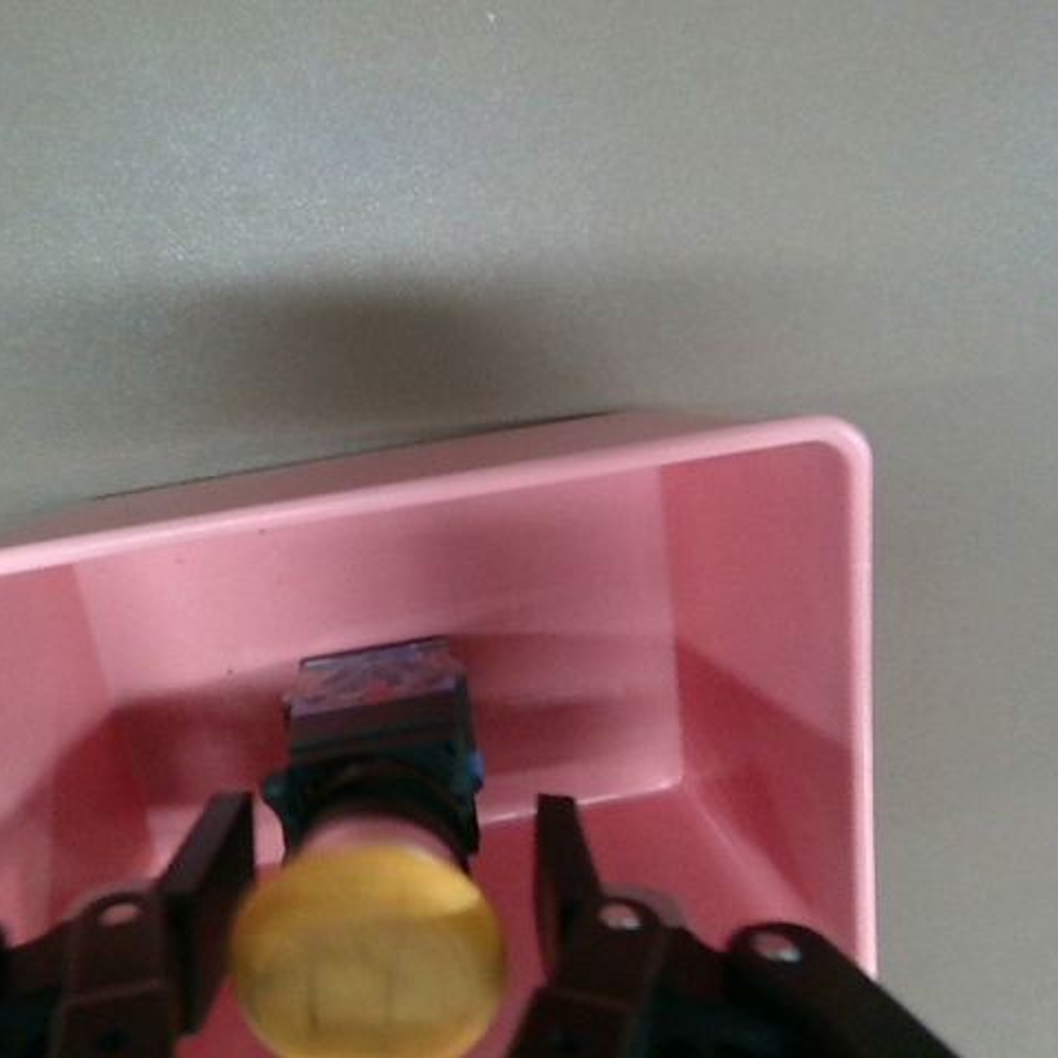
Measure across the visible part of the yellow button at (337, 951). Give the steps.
Real size: about 3.6 cm
Edge pixels: (232, 951), (503, 951)
Size in the image = 503 - 232 = 271 px
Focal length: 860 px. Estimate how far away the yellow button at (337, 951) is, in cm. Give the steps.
Distance = focal length * real size / size in the image = 860 * 3.6 / 271 = 11.4 cm
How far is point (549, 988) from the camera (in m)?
0.10
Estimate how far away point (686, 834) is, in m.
0.20
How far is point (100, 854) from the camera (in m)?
0.17
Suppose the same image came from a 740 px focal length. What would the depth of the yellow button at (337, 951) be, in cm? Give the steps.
Distance = focal length * real size / size in the image = 740 * 3.6 / 271 = 9.8 cm
